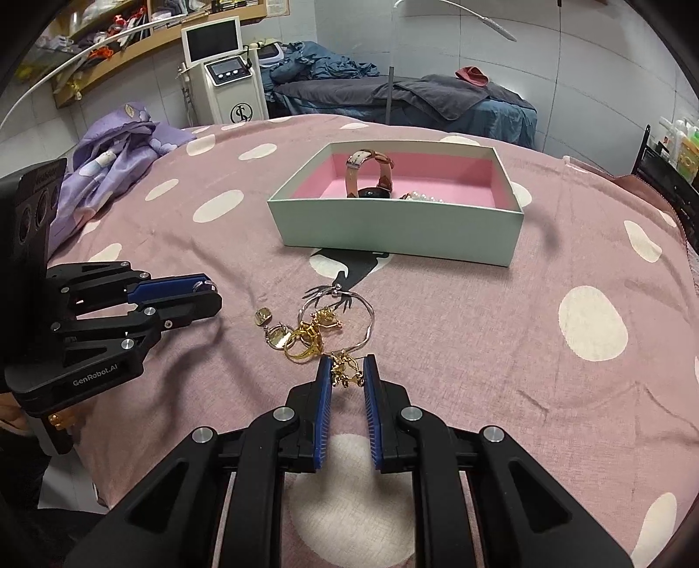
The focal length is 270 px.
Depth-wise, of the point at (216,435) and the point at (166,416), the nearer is the point at (216,435).
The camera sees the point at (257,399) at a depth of 135 mm.
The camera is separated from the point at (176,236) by 261 mm.
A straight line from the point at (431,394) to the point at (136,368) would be 147 mm long.
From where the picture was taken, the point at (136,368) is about 92 mm away.
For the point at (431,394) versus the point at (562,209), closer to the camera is the point at (431,394).
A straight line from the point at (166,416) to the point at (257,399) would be 67 mm long.
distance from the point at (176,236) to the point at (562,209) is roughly 443 mm
